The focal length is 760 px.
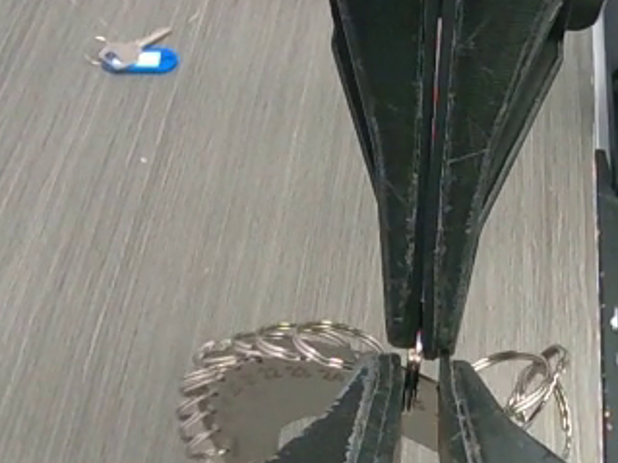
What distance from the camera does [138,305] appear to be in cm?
44.2

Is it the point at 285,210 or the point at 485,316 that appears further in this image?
the point at 285,210

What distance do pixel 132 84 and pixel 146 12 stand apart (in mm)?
68

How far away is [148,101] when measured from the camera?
1.722 ft

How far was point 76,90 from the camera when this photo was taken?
0.53 metres

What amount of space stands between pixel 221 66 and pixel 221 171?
9.0 centimetres

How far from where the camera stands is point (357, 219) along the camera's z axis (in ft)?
1.54

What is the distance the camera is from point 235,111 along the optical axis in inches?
20.47

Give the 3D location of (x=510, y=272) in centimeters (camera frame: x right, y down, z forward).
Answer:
(12.1, 2.4, 44.7)

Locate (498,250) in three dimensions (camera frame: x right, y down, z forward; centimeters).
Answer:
(11.6, 1.2, 45.5)

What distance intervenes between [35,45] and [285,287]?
0.25 m

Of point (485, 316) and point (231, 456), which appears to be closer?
point (231, 456)

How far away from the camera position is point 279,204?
478mm

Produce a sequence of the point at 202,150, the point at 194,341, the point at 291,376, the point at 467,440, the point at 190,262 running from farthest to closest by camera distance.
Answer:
the point at 202,150 > the point at 190,262 > the point at 194,341 > the point at 291,376 > the point at 467,440

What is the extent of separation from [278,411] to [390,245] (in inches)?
2.38

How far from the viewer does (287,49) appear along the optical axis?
1.807 ft

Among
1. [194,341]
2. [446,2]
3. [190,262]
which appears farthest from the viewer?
[190,262]

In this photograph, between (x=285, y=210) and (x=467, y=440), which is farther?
(x=285, y=210)

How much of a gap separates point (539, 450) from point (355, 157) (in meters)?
0.41

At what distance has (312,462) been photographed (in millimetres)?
90

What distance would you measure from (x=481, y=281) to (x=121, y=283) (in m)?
0.21

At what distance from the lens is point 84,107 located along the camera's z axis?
0.52 meters

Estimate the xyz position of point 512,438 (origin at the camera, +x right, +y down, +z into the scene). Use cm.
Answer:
(2.6, 2.7, 9.5)
